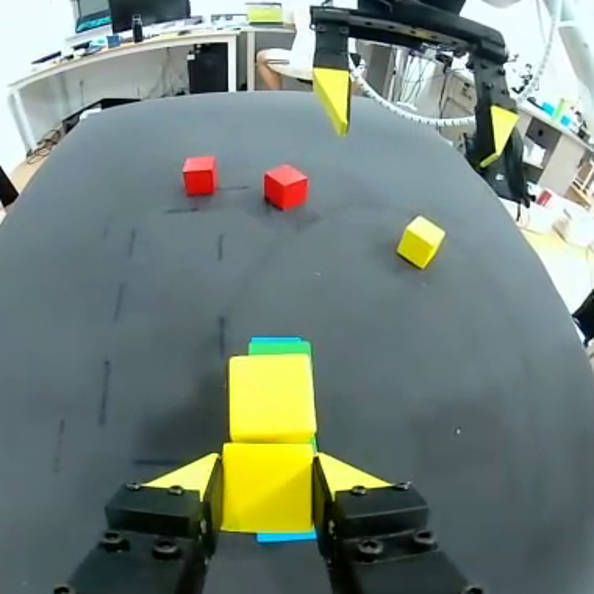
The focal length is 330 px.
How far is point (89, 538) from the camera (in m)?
0.153
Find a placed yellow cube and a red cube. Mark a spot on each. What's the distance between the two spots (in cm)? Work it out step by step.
Placed yellow cube: pixel (268, 475), depth ≈ 10.3 cm
Red cube: pixel (285, 182), depth ≈ 28.5 cm
Gap across the image ≈ 19.0 cm
Depth gap = 28.5 - 10.3 = 18.2 cm
Straight-line distance = sqrt(gap across the image^2 + depth gap^2) = sqrt(19.0^2 + 18.2^2) = 26.3 cm
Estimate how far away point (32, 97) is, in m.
1.679
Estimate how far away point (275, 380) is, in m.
0.120
